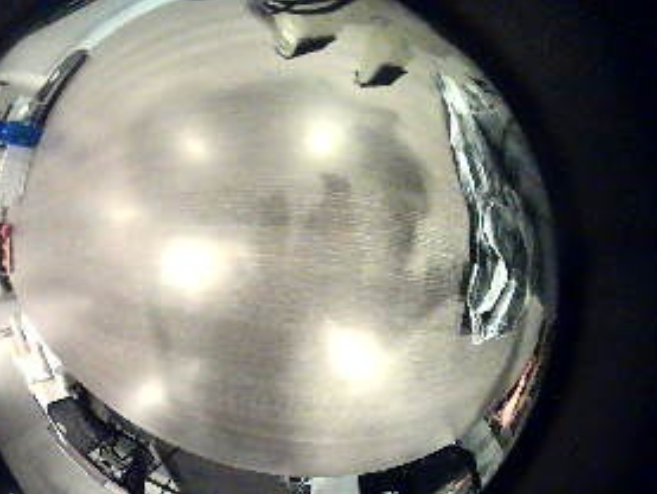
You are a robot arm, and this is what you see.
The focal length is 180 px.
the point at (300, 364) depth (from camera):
12.0 centimetres
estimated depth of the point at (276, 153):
12.0 centimetres
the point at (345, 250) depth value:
12.8 centimetres
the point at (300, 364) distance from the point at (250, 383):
4.7 centimetres
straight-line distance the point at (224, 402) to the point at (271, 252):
14.6 centimetres
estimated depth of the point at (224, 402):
10.3 centimetres
